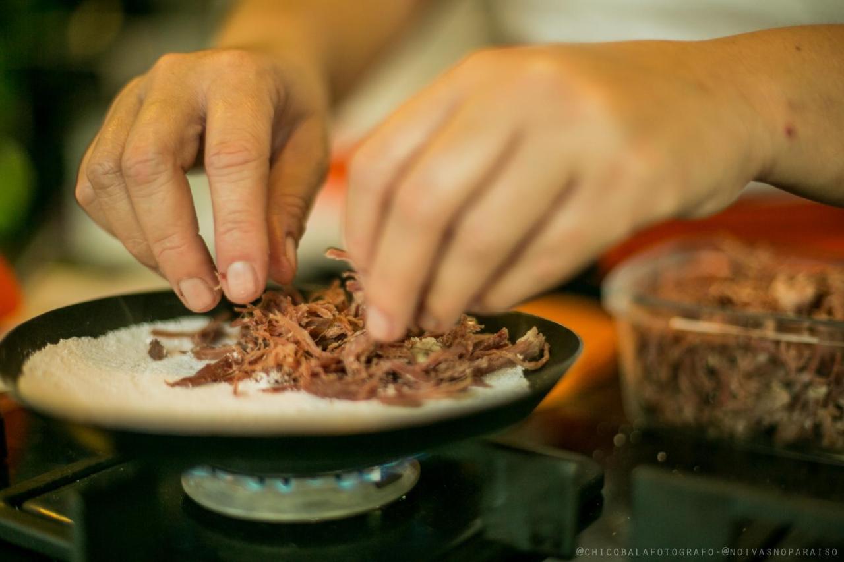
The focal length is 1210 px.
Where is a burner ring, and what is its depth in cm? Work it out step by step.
Pixel: (300, 492)
Opposite edges: (188, 495), (415, 483)
Size in the image = sqrt((415 - 188)**2 + (495 - 483)**2) = 227 px
True size ~ 8.5 cm
Depth = focal length * true size / size in the image = 1210 * 8.5 / 227 = 45.3 cm
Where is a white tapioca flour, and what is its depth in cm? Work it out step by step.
Pixel: (208, 409)
Opposite edges: (23, 375), (525, 393)
Size in the image = sqrt((525 - 23)**2 + (393 - 375)**2) = 502 px
True size ~ 18.1 cm
Depth = focal length * true size / size in the image = 1210 * 18.1 / 502 = 43.6 cm
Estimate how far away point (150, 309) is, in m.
0.556
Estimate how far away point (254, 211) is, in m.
0.495
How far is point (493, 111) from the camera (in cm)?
36.7
